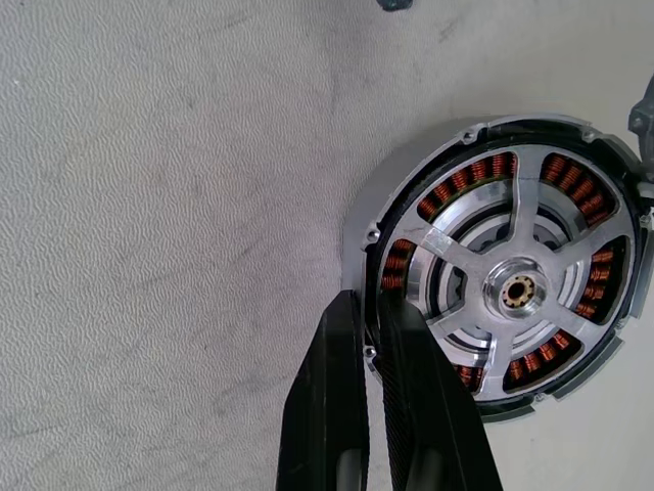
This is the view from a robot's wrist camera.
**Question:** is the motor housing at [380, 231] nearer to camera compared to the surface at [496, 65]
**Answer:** Yes

